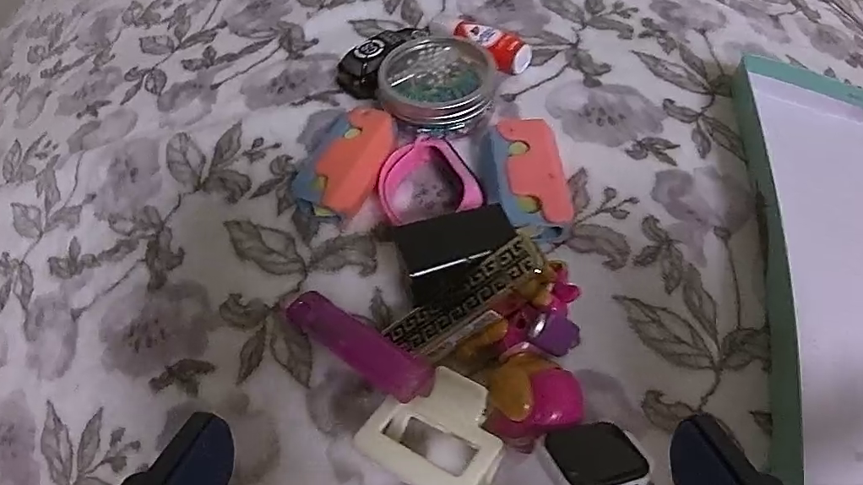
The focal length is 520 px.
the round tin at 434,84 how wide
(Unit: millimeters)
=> That'd be about 67 mm.
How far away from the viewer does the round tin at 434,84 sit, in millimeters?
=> Depth: 289 mm.
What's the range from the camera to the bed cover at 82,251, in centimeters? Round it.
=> 27 cm.
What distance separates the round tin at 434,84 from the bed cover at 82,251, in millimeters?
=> Close to 247 mm.
